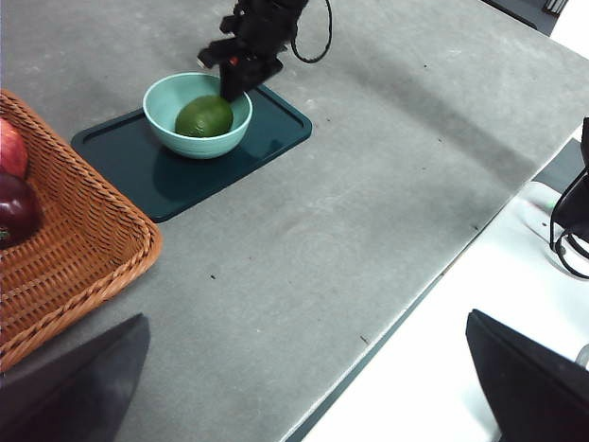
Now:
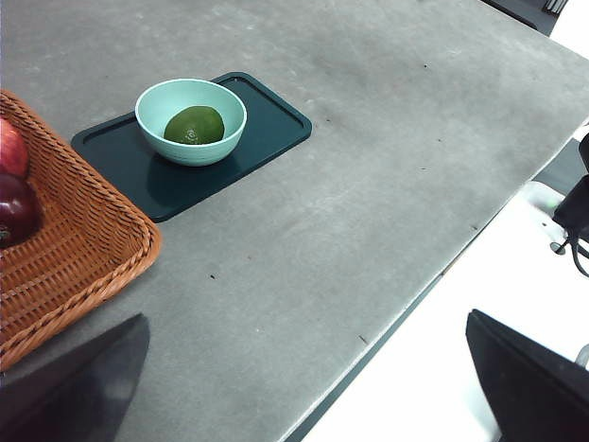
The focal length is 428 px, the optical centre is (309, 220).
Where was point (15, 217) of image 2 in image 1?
[15, 217]
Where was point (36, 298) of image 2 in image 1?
[36, 299]
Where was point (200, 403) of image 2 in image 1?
[201, 404]
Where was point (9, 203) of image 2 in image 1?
[9, 204]
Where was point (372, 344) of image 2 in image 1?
[372, 344]
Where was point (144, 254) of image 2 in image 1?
[144, 254]
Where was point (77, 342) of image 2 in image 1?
[78, 342]
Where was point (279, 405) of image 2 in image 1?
[279, 406]
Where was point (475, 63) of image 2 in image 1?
[475, 63]
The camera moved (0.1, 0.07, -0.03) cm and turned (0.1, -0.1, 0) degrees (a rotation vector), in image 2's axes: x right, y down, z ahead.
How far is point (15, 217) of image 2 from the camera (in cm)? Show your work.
Match in image 1: (15, 217)
Lens distortion: small
Without the rotation = (15, 217) rotated by (-0.1, 0.1, 0) degrees = (16, 218)
Shift in x = 16 - 15 = 1 px, too small to triangulate
Depth: about 37.2 cm
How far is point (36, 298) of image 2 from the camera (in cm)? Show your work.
Match in image 1: (36, 299)
Lens distortion: small
Without the rotation = (36, 299) rotated by (-0.1, 0.1, 0) degrees = (37, 300)
Shift in y = 300 - 298 = 2 px, too small to triangulate
Depth: about 37.1 cm
